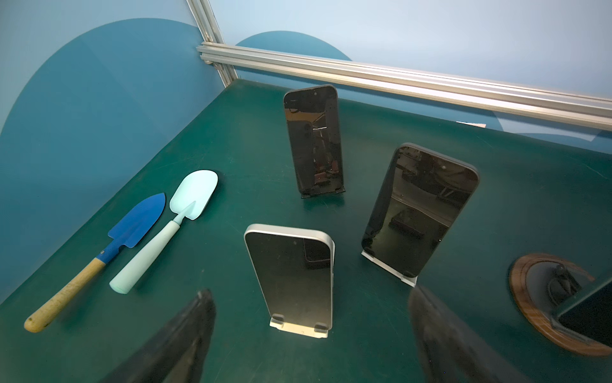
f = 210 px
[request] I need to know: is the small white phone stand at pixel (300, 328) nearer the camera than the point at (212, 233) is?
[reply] yes
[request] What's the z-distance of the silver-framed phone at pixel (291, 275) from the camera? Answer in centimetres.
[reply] 18.9 cm
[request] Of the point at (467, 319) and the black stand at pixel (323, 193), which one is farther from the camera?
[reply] the black stand at pixel (323, 193)
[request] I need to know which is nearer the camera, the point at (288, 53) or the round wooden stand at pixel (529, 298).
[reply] the round wooden stand at pixel (529, 298)
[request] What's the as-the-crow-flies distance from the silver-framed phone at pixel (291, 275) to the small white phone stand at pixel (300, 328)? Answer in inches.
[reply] 4.0 in
